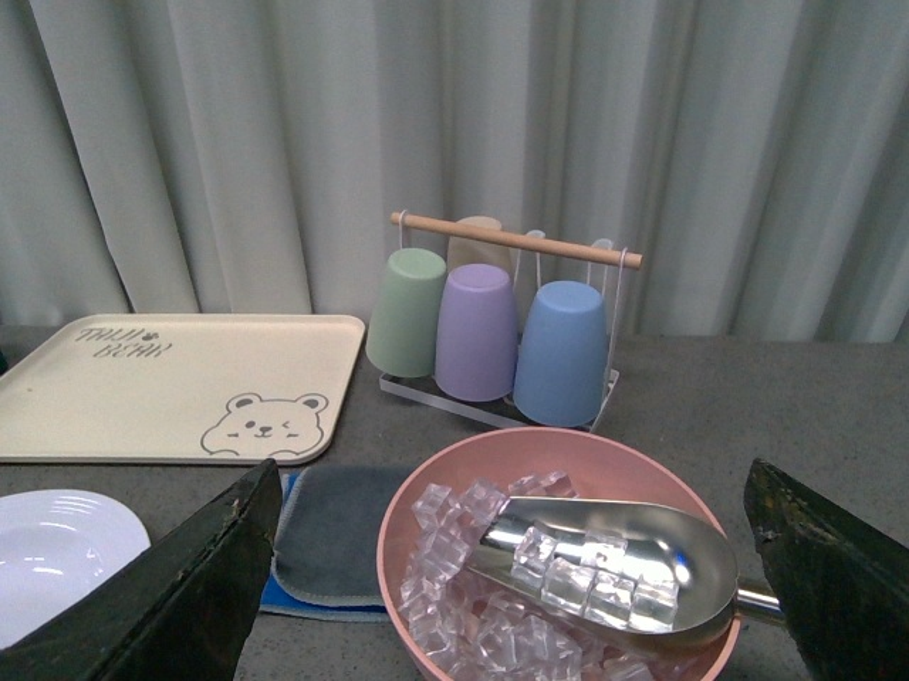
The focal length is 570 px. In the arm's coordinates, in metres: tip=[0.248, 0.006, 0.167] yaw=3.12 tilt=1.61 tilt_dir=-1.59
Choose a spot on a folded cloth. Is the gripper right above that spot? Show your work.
Folded cloth: at (334, 527)
Spot straight below the gripper: below the image
Offset right in the image ≈ -0.110 m
Offset up in the image ≈ 0.245 m
Image right, in the arm's axes = (cos(yaw), sin(yaw)) = (cos(3.12), sin(3.12)) = (-1.000, 0.022)
Image up, in the arm's axes = (-sin(yaw), cos(yaw)) = (-0.022, -1.000)
Move = offset right × image right + offset up × image up = -0.110 × (-1.000, 0.022) + 0.245 × (-0.022, -1.000) = (0.105, -0.247) m
New position = tip + move = (0.248, 0.006) + (0.105, -0.247) = (0.353, -0.241) m
Distance to move = √(0.105² + (-0.247)²) = 0.268 m
Lined up (within 0.02 m)? 0.268 ≥ 0.02, so no
